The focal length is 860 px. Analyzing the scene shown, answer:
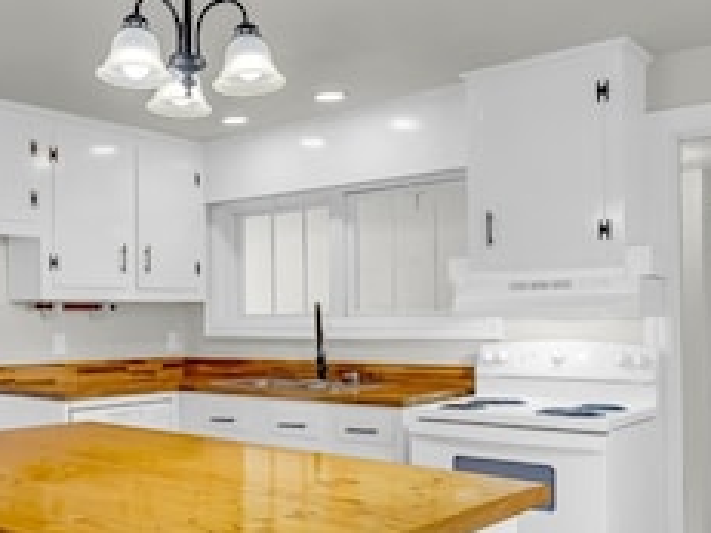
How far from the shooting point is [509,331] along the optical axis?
13.0ft

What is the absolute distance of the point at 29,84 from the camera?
3.66 meters

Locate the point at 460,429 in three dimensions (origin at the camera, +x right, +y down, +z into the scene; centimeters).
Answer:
(38, 63, 331)

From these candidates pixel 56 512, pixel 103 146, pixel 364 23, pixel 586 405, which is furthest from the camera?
pixel 103 146

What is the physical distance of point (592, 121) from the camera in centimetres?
340

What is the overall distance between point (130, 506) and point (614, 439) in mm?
1986

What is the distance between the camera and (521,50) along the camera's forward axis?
11.3 ft

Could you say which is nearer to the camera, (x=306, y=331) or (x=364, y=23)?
(x=364, y=23)

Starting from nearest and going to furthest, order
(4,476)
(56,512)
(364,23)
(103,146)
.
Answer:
(56,512), (4,476), (364,23), (103,146)

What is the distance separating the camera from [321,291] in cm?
456

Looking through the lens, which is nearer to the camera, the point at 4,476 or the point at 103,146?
the point at 4,476

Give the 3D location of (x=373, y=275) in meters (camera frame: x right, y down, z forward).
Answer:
(0.07, 0.05, 4.41)

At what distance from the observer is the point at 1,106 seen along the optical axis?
387 centimetres

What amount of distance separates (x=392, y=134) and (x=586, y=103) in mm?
988

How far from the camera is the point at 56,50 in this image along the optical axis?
10.6 feet

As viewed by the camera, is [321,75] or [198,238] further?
[198,238]

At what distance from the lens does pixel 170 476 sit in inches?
73.6

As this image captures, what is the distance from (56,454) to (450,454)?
1.66 m

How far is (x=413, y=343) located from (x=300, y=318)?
0.70m

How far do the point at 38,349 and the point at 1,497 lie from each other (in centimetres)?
288

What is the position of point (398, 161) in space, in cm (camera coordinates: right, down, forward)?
(18, -48, 409)

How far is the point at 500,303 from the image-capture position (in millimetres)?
3616

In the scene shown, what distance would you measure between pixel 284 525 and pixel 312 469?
0.51 meters
